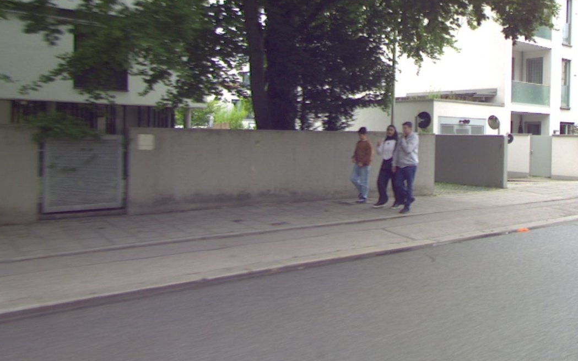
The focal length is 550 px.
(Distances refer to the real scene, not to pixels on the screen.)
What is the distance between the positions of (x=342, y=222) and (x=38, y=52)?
1378cm

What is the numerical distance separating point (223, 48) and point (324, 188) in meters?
3.63

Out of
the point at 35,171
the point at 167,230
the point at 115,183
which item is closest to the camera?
the point at 167,230

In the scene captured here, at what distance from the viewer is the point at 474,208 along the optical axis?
11.4 m

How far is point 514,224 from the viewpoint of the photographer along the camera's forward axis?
9930 mm

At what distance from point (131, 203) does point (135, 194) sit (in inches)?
6.4

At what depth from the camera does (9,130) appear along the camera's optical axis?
28.7 feet

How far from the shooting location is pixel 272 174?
37.1 feet

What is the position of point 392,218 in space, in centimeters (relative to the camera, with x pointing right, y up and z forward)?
(192, -68, 1005)

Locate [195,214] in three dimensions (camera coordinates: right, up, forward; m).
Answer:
(-1.58, -0.56, 9.81)

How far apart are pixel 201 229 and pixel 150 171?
6.47ft

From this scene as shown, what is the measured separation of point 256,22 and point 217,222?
495 cm

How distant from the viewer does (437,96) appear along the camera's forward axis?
21.7 m

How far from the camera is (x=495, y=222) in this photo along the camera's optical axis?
1011 cm

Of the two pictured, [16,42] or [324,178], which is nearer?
[324,178]

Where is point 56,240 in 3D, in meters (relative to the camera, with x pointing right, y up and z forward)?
(-2.99, -0.74, 7.67)

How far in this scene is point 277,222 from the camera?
30.3ft

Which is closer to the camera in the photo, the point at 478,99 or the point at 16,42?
the point at 16,42

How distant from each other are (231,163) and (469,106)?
1241 centimetres

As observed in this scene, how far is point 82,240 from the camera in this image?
7.76 meters

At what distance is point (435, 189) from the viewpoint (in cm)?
1414

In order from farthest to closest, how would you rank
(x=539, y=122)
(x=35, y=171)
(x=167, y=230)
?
(x=539, y=122) > (x=35, y=171) > (x=167, y=230)

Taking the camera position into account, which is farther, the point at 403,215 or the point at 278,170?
the point at 278,170
